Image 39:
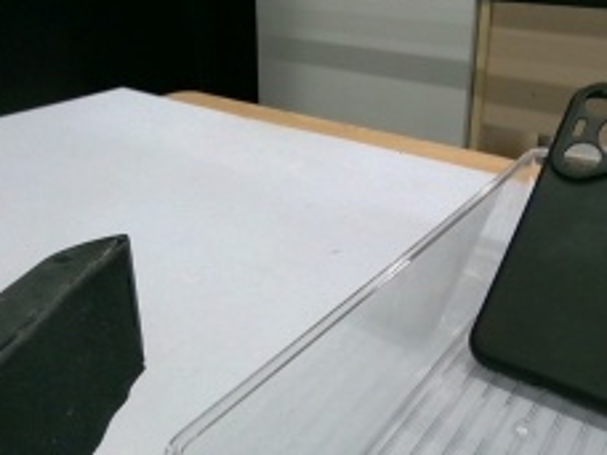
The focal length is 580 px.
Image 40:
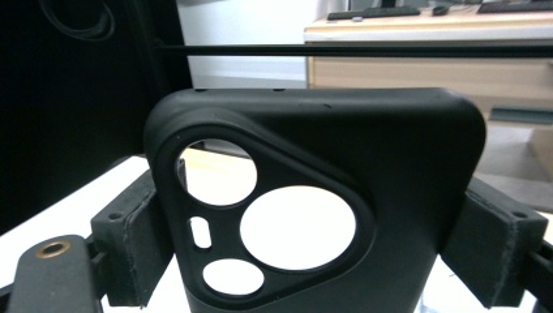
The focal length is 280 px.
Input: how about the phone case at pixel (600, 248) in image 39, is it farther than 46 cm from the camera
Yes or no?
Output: no
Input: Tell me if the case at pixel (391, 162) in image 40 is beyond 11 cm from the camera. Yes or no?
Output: no
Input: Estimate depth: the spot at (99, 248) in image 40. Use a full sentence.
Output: The camera sees the spot at (99, 248) in image 40 at a depth of 6.7 cm.
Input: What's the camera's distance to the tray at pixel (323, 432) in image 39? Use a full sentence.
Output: From the lens, the tray at pixel (323, 432) in image 39 is about 18.7 cm away.
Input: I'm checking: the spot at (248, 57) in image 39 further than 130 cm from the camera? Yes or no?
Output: yes
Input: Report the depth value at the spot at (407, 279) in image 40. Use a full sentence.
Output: The distance from the camera to the spot at (407, 279) in image 40 is 8.4 cm.
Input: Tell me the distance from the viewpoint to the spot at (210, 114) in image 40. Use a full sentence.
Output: The spot at (210, 114) in image 40 is at a depth of 6.6 cm.
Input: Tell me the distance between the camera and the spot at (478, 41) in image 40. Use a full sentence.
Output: The range from the camera to the spot at (478, 41) in image 40 is 103.6 cm.
